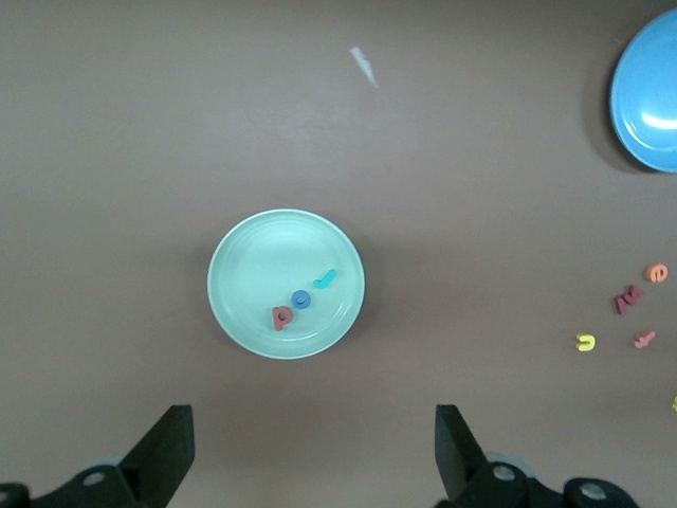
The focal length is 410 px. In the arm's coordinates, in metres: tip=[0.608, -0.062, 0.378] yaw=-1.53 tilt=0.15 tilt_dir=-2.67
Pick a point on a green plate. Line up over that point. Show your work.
Green plate: at (278, 251)
Spot straight below the gripper: (315, 243)
Offset right in the image ~ -0.047 m
Offset up in the image ~ -0.009 m
Image right, in the arm's axes = (cos(yaw), sin(yaw)) = (cos(-1.53), sin(-1.53)) = (0.041, -0.999)
Image up, in the arm's axes = (-sin(yaw), cos(yaw)) = (0.999, 0.041)
Move = offset right * image right + offset up * image up = -0.047 * (0.041, -0.999) + (-0.009) * (0.999, 0.041) = (-0.011, 0.047) m
New position = tip + move = (0.608, -0.062) + (-0.011, 0.047) = (0.597, -0.015) m
Distance to move = sqrt((-0.011)**2 + 0.047**2) = 0.048 m
Lined up to begin with (within 0.02 m)? 0.048 >= 0.02, so no
